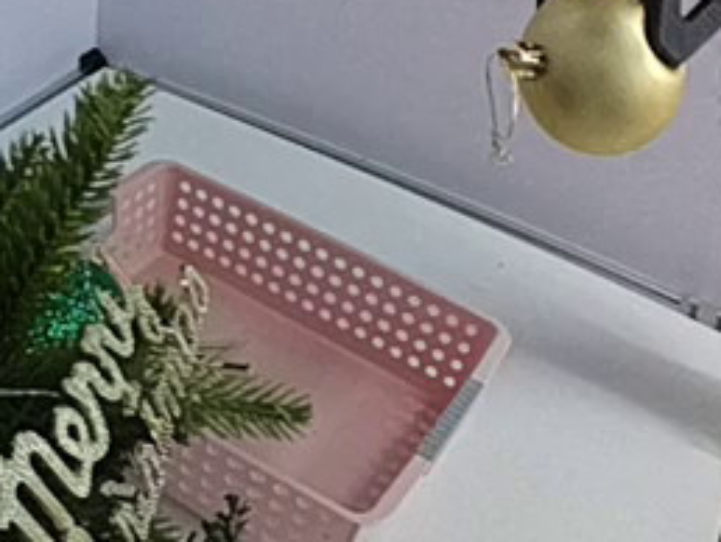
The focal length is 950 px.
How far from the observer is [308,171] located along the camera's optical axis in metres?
0.891

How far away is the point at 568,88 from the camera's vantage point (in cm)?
29.3

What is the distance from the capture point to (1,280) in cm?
22.9

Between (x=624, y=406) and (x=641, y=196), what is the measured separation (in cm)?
22.8

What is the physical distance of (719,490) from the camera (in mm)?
678

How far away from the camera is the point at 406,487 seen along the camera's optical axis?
50.6 cm

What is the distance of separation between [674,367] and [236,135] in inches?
18.09

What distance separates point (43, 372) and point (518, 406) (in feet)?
1.774

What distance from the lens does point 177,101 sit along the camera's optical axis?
939 mm

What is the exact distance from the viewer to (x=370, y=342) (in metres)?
0.689

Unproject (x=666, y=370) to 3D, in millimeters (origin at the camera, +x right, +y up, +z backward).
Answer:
(258, -82, -773)

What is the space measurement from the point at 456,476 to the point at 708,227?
38.6 cm

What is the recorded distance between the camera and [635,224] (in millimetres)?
884

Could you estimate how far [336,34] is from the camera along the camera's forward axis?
2.929ft

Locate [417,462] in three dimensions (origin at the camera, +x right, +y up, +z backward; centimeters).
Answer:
(3.4, -10.5, -52.3)

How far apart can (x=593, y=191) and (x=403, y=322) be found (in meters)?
0.307

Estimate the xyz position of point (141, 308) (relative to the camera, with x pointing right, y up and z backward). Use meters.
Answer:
(-0.053, -0.009, -0.225)
